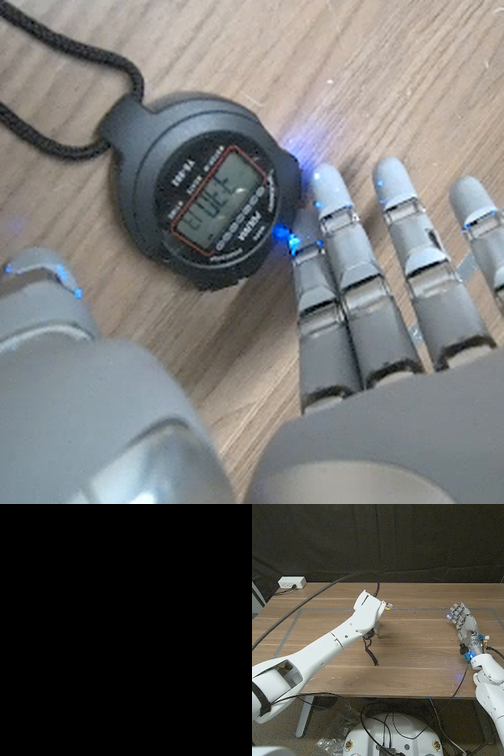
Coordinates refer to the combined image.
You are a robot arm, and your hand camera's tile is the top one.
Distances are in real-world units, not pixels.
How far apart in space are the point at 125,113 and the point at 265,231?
5.7cm

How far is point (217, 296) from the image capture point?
0.625ft

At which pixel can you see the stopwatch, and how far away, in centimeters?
(200, 205), 15.6 centimeters

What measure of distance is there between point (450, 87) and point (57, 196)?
6.72 inches

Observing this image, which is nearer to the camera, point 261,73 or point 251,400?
point 261,73

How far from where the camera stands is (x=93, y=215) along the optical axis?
0.159m

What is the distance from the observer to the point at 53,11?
13.5 cm

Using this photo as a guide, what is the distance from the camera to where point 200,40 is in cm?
15.1

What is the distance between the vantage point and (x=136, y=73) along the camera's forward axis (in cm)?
14.2

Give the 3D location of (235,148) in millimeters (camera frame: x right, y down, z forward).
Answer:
(-4, -31, 151)

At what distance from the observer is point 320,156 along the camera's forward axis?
0.185 meters

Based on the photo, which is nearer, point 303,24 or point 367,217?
point 303,24

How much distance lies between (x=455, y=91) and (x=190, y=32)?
0.129 meters

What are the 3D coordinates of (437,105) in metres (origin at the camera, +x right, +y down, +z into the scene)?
(0.090, -0.065, 0.201)

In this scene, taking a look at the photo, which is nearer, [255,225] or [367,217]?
[255,225]

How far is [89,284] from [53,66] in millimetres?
65

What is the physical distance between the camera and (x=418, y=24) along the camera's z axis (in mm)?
181

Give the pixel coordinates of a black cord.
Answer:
(43, 34)

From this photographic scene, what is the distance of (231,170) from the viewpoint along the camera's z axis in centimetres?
15.4
